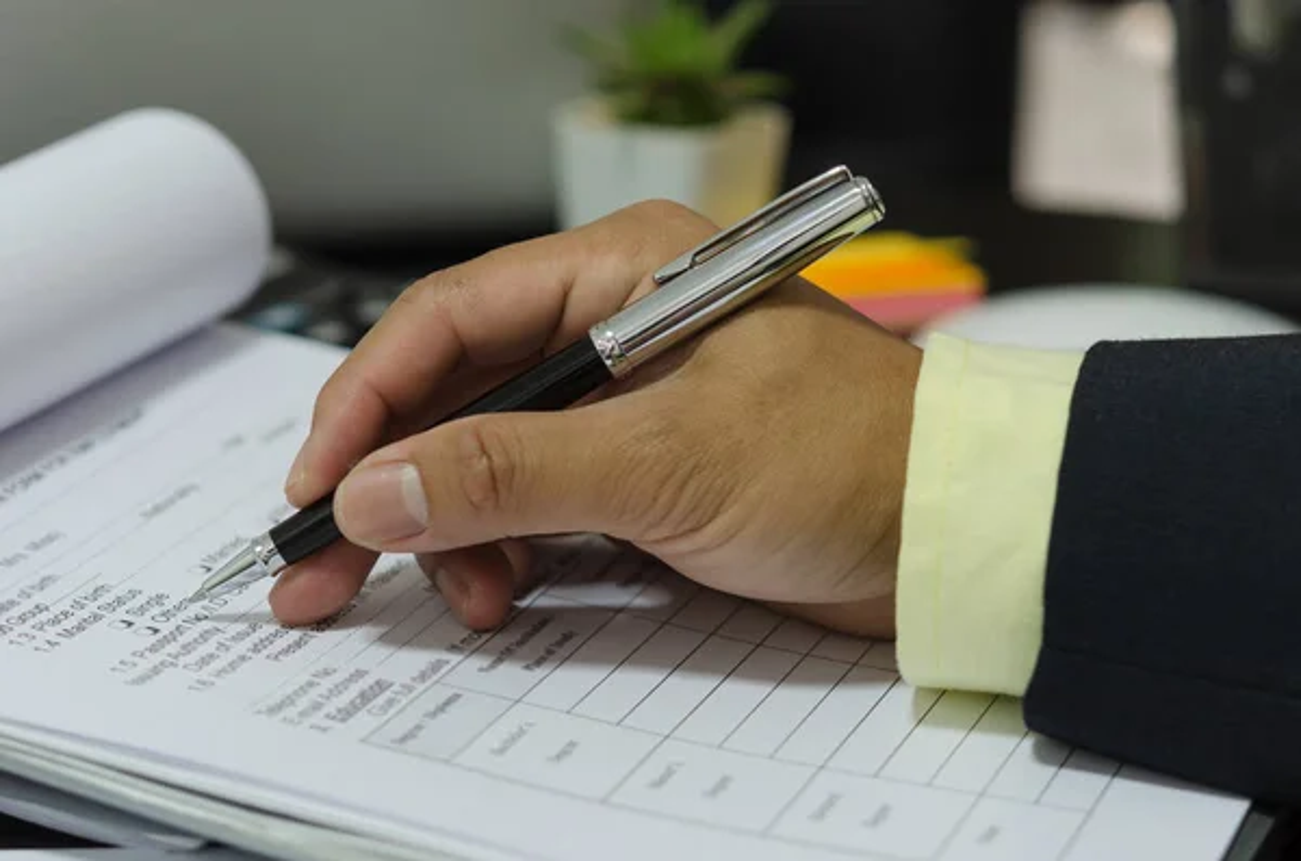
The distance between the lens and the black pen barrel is 46.9 centimeters.
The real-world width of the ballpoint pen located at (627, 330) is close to 0.9 centimeters.
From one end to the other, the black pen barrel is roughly 6.5 centimeters.
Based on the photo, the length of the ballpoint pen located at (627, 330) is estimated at 13.9 centimeters.
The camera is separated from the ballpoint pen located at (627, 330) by 46.9 centimeters.
